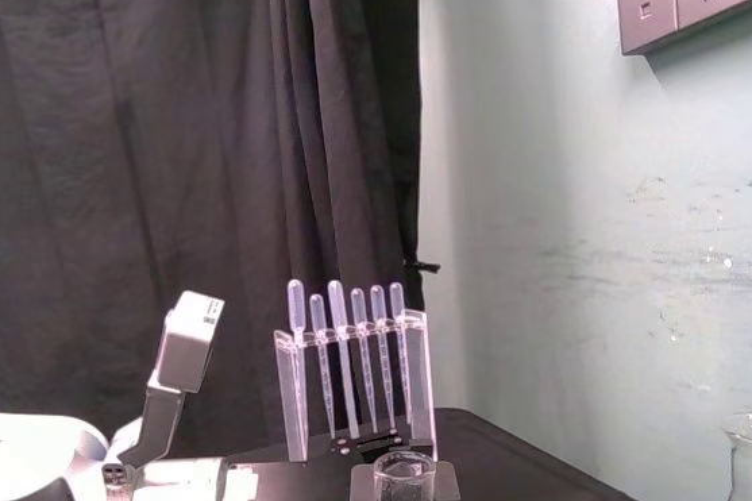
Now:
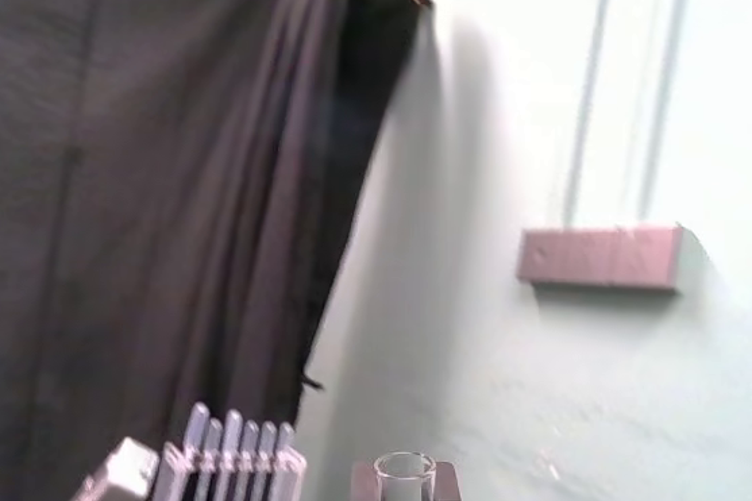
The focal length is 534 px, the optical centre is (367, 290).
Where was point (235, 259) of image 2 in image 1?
[305, 155]
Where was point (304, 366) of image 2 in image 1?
[415, 252]
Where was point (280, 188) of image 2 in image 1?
[322, 57]
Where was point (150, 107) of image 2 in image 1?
[174, 33]
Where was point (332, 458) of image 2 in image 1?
[472, 336]
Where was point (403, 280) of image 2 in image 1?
[491, 123]
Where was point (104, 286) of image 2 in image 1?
[197, 228]
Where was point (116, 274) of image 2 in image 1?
[203, 213]
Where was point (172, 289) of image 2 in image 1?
[258, 210]
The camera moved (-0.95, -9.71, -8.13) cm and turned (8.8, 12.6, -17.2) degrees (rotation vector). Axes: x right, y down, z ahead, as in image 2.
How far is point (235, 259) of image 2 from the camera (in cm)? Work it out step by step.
In image 1: (305, 155)
Lens distortion: small
Without the rotation = (305, 155) rotated by (-8.8, -12.6, 17.2) degrees = (218, 205)
Shift in y = 205 - 259 = -54 px
Pixels from centre = 205 - 290 = -85 px
Depth = (focal length * move down - pixels from centre * move ahead) / shift = (534 * (-9.71) - (-85) * (-8.13)) / (-54) = (-5185.14 - 691.05) / (-54) = -5876.19 / (-54) = 108.8 cm
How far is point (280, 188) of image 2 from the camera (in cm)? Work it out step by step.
In image 1: (322, 57)
Lens distortion: small
Without the rotation = (322, 57) rotated by (-8.8, -12.6, 17.2) degrees = (266, 123)
Shift in y = 123 - 188 = -65 px
Pixels from centre = 123 - 290 = -167 px
Depth = (focal length * move down - pixels from centre * move ahead) / shift = (534 * (-9.71) - (-167) * (-8.13)) / (-65) = (-5185.14 - 1357.71) / (-65) = -6542.85 / (-65) = 100.7 cm
